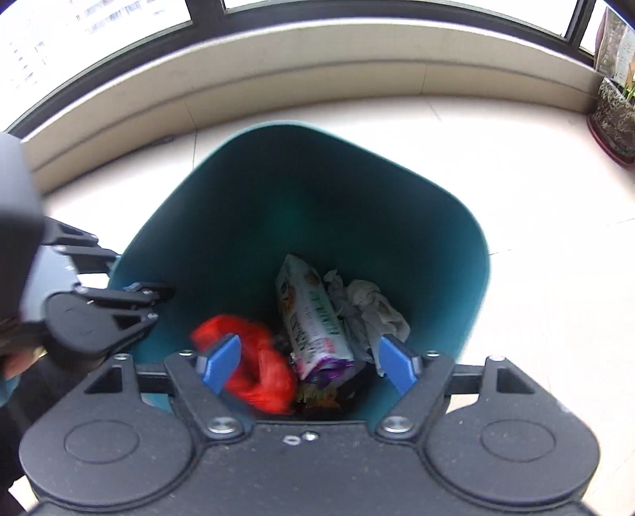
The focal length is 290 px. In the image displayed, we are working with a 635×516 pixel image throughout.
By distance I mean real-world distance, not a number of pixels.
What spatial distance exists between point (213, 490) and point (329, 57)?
0.685 m

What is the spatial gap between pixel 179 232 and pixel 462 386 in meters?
0.244

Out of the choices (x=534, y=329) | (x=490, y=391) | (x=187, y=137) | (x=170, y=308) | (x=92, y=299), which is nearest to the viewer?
(x=490, y=391)

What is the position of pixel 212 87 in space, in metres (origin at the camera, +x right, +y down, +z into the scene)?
(-0.214, -0.389, 0.531)

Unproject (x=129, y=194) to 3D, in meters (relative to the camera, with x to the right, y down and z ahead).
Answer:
(-0.394, -0.155, 0.538)

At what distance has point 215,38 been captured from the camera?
0.440 m

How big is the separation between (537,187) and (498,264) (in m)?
0.266

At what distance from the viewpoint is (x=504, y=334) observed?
1.290ft

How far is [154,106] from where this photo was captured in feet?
1.728

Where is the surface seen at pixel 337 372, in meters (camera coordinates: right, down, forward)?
(0.031, 0.125, 0.333)

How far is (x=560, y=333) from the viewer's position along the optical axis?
38.1 cm

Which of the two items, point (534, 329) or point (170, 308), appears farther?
point (534, 329)

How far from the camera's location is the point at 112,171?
1.887 ft

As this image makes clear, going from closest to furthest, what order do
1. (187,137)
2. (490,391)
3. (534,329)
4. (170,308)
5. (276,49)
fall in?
1. (490,391)
2. (170,308)
3. (534,329)
4. (276,49)
5. (187,137)

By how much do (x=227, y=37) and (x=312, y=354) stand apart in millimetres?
591

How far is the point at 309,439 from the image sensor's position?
52 mm

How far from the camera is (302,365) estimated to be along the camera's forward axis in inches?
12.82

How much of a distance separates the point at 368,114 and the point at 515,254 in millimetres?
424

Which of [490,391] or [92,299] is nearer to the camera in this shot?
[490,391]

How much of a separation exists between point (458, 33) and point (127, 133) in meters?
0.825

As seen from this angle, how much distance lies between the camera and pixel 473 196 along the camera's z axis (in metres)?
0.496

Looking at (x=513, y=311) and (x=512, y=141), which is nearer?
(x=513, y=311)

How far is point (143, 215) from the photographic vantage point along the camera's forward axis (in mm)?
512
